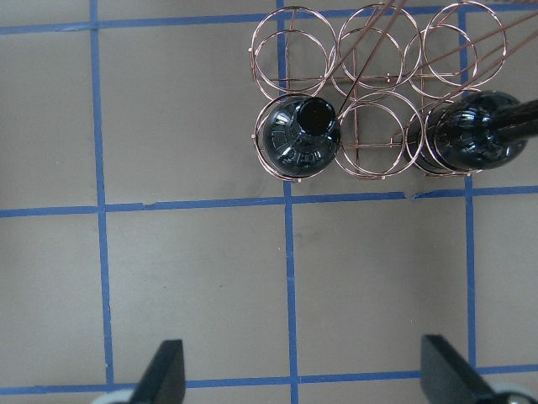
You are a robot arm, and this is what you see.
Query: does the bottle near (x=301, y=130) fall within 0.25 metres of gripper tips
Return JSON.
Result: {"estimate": true}
